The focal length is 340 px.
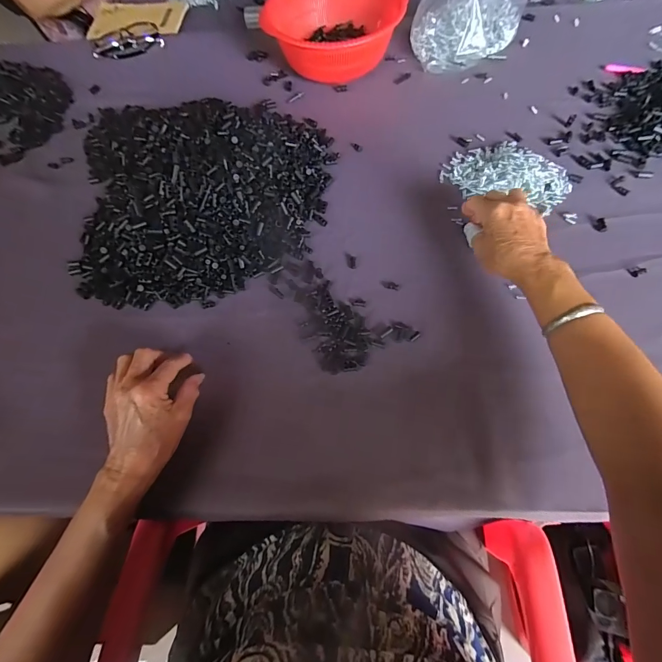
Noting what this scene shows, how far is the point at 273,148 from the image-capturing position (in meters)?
0.49

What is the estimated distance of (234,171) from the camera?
45.6 cm

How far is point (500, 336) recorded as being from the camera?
0.39m

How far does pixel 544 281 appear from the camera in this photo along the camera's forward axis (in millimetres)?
334

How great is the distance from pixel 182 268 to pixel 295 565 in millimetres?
368

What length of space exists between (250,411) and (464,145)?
20.23 inches

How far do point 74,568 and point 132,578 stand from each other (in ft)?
0.28

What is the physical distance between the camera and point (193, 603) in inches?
14.50

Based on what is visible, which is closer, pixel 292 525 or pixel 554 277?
pixel 554 277

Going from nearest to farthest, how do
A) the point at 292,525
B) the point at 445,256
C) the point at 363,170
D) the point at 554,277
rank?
the point at 554,277, the point at 292,525, the point at 445,256, the point at 363,170

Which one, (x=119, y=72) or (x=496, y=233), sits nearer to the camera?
(x=496, y=233)

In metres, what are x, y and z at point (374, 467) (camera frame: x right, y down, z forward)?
(0.047, 0.149, 0.366)

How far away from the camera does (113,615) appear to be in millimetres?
333

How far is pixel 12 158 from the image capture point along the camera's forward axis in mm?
604

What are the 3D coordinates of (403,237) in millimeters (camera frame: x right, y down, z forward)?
(101, -131, 469)

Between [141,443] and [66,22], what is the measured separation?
1366 millimetres

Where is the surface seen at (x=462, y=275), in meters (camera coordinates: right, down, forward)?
(0.165, -0.069, 0.422)

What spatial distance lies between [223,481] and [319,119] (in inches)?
22.98

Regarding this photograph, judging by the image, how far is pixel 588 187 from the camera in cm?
48.1

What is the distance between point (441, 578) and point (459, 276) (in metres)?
0.34

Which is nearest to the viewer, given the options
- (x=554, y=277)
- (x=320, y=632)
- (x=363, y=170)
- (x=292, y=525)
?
(x=320, y=632)

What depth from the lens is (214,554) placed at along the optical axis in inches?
15.72

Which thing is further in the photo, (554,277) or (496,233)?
(496,233)
